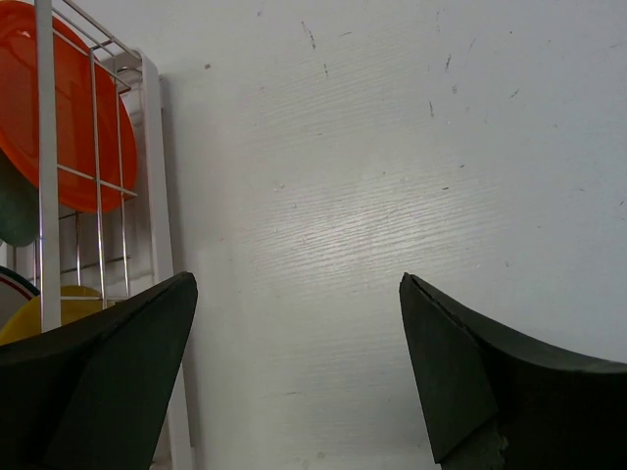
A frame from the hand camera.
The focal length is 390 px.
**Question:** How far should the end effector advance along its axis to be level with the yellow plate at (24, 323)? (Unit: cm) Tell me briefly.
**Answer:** The yellow plate at (24, 323): 2.0 centimetres.

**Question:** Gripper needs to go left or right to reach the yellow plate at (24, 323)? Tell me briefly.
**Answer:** left

